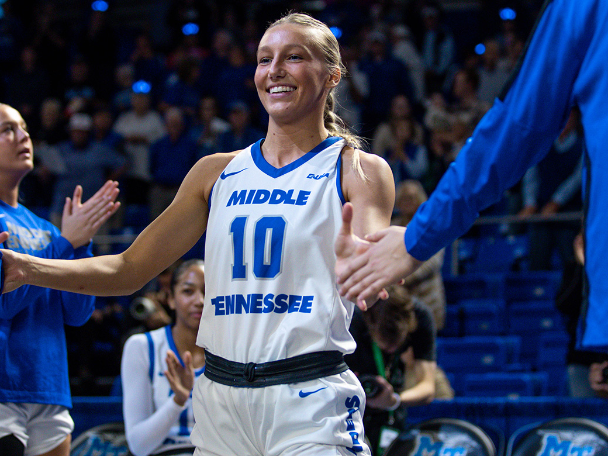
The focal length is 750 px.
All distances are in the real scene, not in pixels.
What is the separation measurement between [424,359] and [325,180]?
2.51 meters

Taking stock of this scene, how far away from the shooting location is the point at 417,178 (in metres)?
7.85

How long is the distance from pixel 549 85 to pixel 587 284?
44 centimetres

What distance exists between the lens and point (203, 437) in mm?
2257

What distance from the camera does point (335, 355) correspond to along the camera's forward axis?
225cm

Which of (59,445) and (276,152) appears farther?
(59,445)

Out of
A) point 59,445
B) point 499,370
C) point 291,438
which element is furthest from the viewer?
point 499,370

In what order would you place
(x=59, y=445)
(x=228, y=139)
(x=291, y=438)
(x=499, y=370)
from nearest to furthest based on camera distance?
1. (x=291, y=438)
2. (x=59, y=445)
3. (x=499, y=370)
4. (x=228, y=139)

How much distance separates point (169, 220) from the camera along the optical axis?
8.40ft

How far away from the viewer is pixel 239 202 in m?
2.38

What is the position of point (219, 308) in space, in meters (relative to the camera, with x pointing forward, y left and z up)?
(2.32, 0.26, -0.25)

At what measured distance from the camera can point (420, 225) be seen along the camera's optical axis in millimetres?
1801

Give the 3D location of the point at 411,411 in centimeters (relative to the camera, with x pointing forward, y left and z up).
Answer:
(482, -69, -117)

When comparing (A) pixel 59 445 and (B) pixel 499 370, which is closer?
(A) pixel 59 445

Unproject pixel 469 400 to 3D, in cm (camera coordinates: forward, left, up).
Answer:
(477, -104, -109)

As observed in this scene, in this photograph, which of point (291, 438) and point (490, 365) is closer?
point (291, 438)

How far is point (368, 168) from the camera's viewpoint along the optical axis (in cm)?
237

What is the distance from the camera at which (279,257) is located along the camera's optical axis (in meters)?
2.26

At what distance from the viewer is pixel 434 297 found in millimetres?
6364

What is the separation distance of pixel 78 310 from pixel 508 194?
5.61m

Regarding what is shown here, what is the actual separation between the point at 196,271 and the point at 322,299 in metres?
2.16

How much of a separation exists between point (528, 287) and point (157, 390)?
4.45 meters

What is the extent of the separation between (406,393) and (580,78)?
303 centimetres
